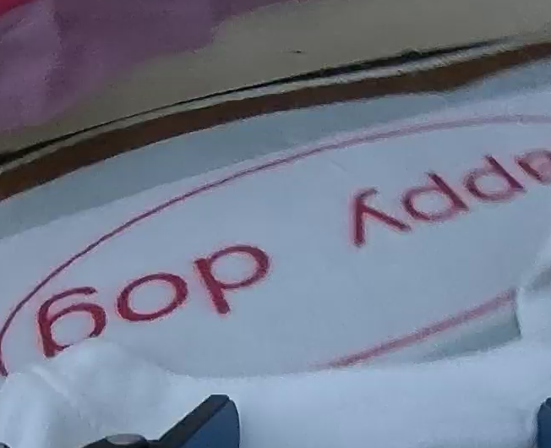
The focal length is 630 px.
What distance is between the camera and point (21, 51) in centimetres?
22.3

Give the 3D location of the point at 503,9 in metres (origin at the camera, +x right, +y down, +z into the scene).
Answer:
(0.117, -0.116, 0.308)

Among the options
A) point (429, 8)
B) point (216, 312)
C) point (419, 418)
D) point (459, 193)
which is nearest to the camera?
point (419, 418)

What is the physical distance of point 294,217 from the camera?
9.07 inches

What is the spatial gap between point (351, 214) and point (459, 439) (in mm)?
104

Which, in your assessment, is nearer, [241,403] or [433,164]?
[241,403]

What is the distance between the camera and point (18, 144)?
255 mm

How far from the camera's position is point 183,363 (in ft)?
0.608

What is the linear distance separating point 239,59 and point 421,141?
87mm

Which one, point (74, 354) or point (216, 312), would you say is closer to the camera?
point (74, 354)

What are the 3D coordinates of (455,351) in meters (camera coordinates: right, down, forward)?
(0.054, 0.038, 0.184)

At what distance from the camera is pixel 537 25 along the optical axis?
0.324 m

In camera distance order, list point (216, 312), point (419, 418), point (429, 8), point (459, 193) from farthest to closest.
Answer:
point (429, 8), point (459, 193), point (216, 312), point (419, 418)

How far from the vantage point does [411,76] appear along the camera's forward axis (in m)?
0.305

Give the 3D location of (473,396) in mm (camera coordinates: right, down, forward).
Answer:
(51, 45, 155)

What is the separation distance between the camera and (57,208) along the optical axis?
0.782ft

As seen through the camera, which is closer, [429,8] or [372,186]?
[372,186]

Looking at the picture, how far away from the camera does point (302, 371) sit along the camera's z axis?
0.181 m

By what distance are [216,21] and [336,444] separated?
0.176 metres

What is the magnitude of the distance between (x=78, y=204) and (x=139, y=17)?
76mm

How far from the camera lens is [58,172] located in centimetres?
25.4

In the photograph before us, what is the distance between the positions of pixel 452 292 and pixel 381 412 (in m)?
0.062

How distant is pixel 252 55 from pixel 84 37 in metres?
0.078
